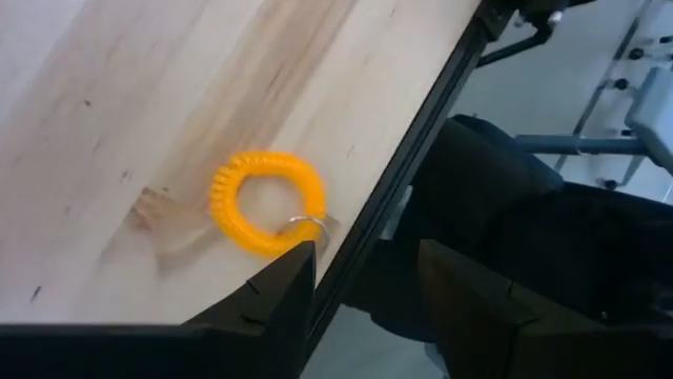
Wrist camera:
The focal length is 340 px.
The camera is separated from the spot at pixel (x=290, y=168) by 15 centimeters.
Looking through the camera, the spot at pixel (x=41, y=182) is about 12 centimeters away.
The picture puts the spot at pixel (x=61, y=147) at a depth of 12 centimeters.
